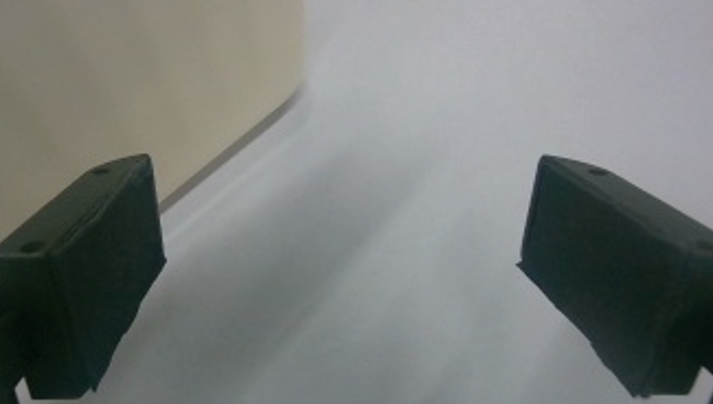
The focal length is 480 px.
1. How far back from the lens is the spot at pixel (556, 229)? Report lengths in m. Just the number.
0.094
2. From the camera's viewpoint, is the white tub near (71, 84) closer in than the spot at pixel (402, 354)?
yes
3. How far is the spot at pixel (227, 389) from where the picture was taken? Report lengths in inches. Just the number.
4.6
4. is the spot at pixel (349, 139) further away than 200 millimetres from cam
no
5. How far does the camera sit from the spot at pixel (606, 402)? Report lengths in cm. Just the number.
11.8
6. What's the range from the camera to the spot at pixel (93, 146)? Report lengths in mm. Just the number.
106
